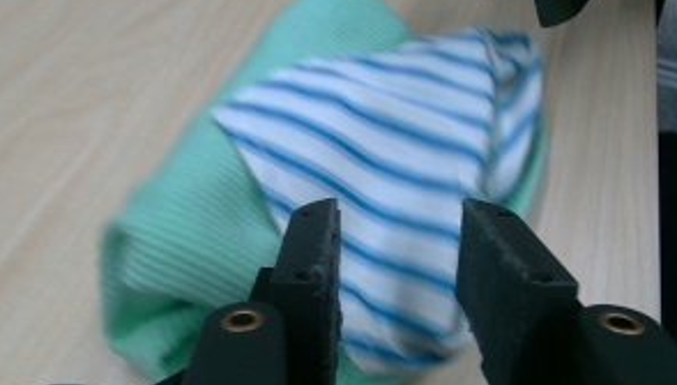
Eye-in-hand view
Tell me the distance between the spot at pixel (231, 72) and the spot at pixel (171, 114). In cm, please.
3.5 centimetres

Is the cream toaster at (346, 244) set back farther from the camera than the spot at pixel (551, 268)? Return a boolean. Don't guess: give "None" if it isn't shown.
None

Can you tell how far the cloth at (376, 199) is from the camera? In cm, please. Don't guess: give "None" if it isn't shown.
16.8 centimetres

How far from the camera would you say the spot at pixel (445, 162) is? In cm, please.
17.4 centimetres

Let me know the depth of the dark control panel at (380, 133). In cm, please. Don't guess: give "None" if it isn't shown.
None

